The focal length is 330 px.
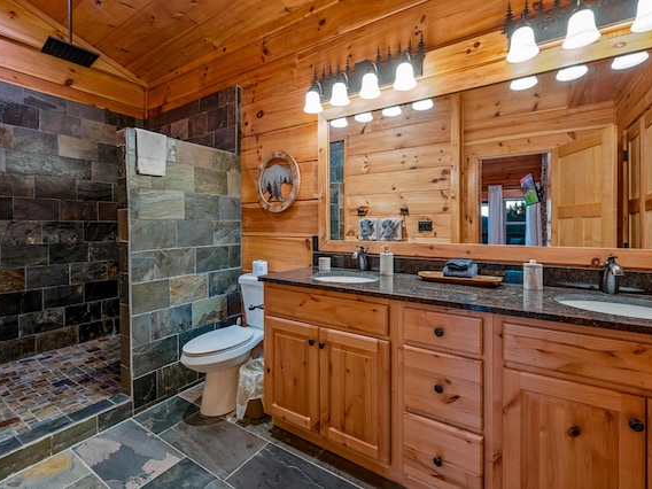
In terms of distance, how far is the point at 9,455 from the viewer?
1.59m

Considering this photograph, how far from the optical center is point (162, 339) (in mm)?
2249

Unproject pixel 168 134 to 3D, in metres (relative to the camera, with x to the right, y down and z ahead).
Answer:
(-1.51, -1.05, 3.23)

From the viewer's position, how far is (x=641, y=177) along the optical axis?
4.48 feet

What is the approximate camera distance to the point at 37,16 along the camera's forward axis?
8.92ft

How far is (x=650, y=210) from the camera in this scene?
1.35 m

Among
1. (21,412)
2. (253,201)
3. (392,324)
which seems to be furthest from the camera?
(253,201)

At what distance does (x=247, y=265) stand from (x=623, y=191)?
7.93 ft

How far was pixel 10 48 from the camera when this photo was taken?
262cm

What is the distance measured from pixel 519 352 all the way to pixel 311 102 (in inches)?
73.0

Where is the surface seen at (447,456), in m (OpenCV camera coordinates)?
(0.48, 0.84, 1.30)

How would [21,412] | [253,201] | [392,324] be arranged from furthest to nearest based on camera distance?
[253,201] → [21,412] → [392,324]

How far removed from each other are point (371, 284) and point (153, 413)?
1.61m

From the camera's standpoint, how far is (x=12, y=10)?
2593 millimetres

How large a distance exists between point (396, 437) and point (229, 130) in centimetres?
250

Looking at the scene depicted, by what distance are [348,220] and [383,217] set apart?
0.84 ft

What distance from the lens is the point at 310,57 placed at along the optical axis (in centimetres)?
236

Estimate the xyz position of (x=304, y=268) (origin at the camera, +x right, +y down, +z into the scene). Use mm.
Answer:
(-145, 163, 2311)

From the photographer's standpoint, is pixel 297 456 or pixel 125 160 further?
pixel 125 160

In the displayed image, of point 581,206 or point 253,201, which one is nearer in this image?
point 581,206

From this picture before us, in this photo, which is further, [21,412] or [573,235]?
[21,412]

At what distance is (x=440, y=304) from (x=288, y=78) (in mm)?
2024

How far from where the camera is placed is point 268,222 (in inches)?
104
